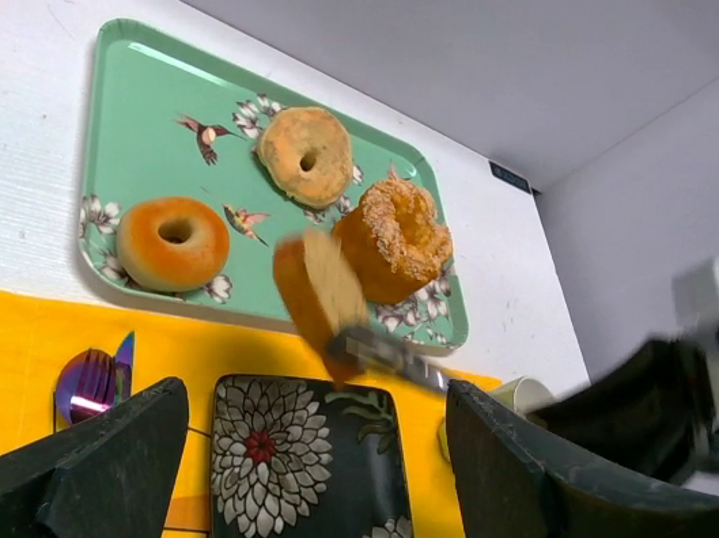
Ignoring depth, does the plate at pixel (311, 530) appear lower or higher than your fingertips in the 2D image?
The plate at pixel (311, 530) is lower in the 2D image.

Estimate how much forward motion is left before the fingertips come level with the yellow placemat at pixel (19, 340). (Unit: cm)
Something like 14.6 cm.

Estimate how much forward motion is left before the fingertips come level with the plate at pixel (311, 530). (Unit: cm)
Something like 6.9 cm.

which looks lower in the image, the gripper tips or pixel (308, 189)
The gripper tips are lower in the image.

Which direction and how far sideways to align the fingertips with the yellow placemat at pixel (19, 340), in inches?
I'd say 8.4 in to the left.

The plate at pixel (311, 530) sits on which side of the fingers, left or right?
Left, that's it.

